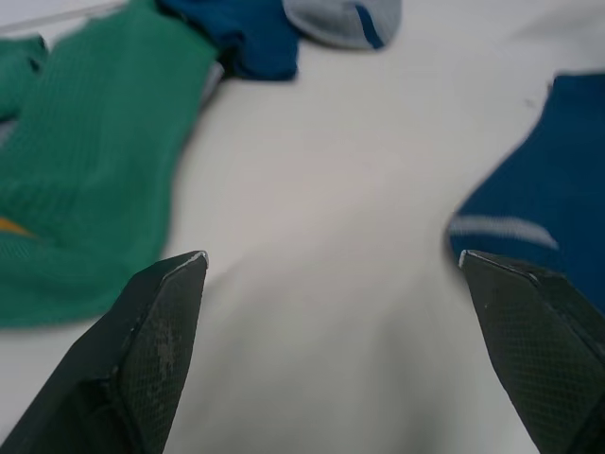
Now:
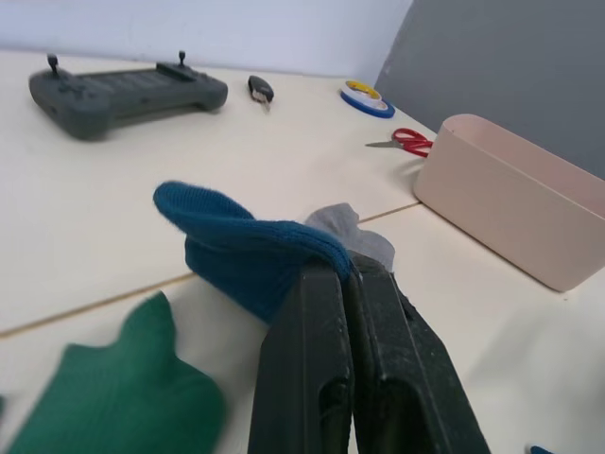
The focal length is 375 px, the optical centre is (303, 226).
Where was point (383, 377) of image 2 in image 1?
on the gripper
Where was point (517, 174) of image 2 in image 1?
out of view
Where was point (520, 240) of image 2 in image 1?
out of view
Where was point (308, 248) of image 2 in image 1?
on the gripper
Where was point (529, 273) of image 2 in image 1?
out of view
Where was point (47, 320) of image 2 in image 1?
[55, 17]
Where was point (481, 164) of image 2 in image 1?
out of view
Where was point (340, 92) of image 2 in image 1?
out of view
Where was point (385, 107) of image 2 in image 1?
out of view
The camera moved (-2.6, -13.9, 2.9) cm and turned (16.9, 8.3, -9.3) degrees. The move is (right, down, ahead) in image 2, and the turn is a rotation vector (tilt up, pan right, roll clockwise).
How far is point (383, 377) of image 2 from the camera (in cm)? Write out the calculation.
Same point in image 1: it moves with the camera, so can't triangulate
Depth: about 5.6 cm
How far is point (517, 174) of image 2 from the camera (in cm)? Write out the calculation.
Same point in image 1: out of view, so can't triangulate
Depth: about 39.4 cm
